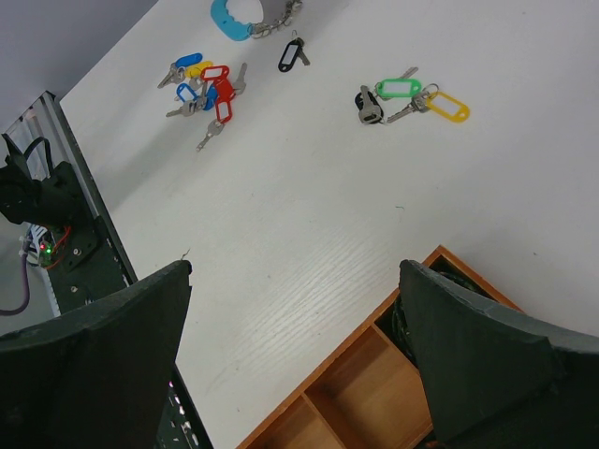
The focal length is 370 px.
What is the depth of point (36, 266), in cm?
56.1
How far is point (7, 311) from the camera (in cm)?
55.5
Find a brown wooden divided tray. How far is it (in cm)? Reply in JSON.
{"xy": [360, 401], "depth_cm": 33.0}
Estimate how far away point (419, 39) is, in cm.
42.5
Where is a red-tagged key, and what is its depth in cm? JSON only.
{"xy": [217, 72], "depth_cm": 53.6}
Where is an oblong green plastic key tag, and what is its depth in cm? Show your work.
Position in the image: (398, 88)
Edges: (377, 88), (421, 88)
Apparent span = 421 - 377 = 44 px
True span: about 4.9 cm
Depth = focal length * true span / apparent span = 370 * 4.9 / 44 = 41.2 cm
